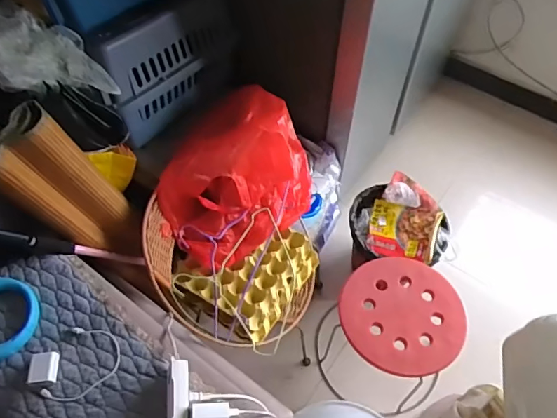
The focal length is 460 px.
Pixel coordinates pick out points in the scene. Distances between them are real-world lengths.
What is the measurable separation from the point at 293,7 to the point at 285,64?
15.8 centimetres

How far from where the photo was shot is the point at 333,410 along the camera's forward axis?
1.24 m

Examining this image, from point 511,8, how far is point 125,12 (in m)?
1.64

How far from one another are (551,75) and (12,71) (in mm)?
2150

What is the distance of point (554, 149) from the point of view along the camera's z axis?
2349mm

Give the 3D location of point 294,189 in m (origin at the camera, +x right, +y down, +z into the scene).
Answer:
(0.044, -0.054, 1.296)

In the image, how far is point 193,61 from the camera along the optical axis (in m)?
1.25

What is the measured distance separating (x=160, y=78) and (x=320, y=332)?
88.6cm

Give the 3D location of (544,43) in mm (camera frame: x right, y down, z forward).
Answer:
(1149, -716, 2006)

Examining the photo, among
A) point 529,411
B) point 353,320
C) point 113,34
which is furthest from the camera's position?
point 353,320

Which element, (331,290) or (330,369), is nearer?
(330,369)

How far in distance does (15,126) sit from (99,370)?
475mm

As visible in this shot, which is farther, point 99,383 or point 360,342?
point 360,342

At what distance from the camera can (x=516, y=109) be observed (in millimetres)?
2313

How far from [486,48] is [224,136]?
161.2cm

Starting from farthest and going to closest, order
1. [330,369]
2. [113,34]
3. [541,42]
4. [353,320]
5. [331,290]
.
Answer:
[541,42] > [331,290] > [330,369] > [353,320] > [113,34]

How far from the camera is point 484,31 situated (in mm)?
2073

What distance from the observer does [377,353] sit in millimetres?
1131

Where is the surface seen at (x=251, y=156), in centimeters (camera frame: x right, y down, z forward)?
(-6.5, -12.6, 112.0)

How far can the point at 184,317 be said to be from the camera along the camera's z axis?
1082mm

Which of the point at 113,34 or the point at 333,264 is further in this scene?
the point at 333,264

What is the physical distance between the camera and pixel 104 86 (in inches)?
41.15

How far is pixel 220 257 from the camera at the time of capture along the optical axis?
116.5cm
